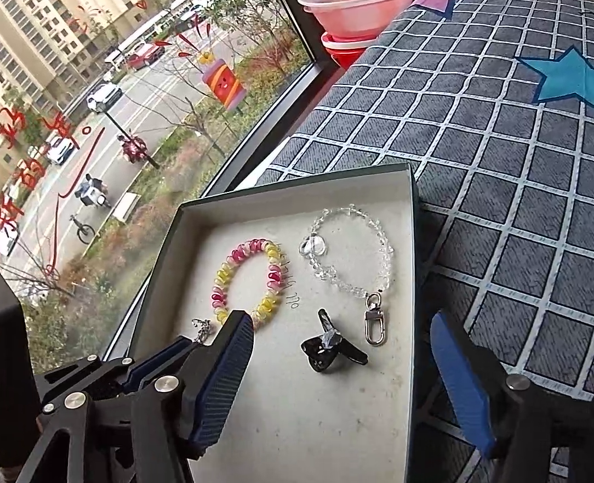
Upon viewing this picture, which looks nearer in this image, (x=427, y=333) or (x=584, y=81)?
(x=427, y=333)

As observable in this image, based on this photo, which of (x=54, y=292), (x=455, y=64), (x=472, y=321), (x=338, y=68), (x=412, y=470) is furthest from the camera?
(x=338, y=68)

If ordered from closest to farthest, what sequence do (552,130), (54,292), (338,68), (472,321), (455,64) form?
1. (472,321)
2. (552,130)
3. (455,64)
4. (54,292)
5. (338,68)

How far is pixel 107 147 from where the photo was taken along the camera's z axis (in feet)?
2.453

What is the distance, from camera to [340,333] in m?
0.187

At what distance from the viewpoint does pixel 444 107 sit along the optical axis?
0.265 meters

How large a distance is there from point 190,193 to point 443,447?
3.188ft

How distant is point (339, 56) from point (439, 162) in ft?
2.917

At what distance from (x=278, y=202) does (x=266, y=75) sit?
3.166 ft

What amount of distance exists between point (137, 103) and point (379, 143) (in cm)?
75.6

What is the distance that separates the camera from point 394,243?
0.215 meters

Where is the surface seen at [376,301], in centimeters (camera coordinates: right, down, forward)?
(4.8, 3.7, 20.0)

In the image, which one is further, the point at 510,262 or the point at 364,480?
the point at 510,262

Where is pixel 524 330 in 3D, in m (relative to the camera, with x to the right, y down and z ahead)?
(0.124, 0.051, 0.151)

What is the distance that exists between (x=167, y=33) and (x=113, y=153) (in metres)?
0.359

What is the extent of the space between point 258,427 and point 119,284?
84.7cm

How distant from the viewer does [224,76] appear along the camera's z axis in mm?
939

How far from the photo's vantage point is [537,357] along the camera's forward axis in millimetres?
140

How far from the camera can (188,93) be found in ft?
2.868

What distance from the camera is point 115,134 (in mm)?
754

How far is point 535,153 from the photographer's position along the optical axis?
0.200m

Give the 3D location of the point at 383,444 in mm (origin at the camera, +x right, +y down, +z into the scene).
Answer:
(43, 110, 154)

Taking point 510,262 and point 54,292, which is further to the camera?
point 54,292
